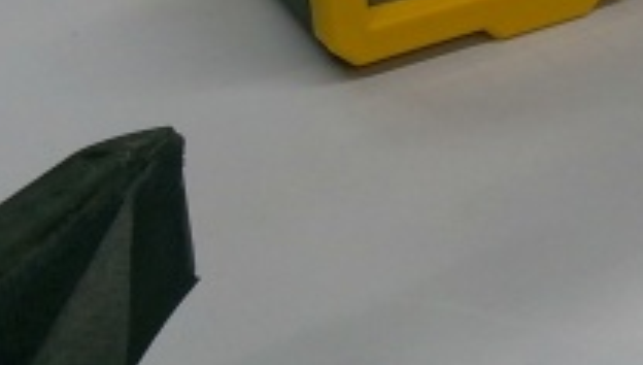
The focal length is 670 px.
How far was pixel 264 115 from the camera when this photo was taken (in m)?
0.266

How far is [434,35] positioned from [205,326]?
0.486 ft

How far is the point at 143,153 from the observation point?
8.8cm

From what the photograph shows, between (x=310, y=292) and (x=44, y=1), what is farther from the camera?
(x=44, y=1)

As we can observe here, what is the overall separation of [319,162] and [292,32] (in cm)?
9.9

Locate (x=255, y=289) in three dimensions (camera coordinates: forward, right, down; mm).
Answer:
(200, -18, 30)

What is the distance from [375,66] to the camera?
0.934 feet

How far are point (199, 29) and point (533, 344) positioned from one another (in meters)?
0.225

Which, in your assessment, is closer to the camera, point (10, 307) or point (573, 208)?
point (10, 307)

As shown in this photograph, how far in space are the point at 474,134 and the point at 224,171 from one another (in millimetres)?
89

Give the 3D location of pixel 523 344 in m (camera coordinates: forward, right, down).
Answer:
(0.171, 0.052, 0.042)

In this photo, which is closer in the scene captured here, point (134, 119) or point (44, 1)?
point (134, 119)

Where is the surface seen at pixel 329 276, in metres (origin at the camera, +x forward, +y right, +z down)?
(0.199, 0.003, 0.027)

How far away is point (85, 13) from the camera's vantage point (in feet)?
1.156

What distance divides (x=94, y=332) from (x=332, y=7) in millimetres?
195

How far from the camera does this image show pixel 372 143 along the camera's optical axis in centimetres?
24.4

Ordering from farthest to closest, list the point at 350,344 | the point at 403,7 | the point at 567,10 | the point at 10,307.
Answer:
the point at 567,10
the point at 403,7
the point at 350,344
the point at 10,307

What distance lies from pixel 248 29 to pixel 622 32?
174mm

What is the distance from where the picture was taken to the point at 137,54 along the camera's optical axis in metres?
0.315

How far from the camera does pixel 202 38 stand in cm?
32.1

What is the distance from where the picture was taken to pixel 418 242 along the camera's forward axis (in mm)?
204

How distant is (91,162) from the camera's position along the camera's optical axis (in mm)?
87

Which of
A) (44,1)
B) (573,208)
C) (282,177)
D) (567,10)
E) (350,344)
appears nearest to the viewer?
(350,344)
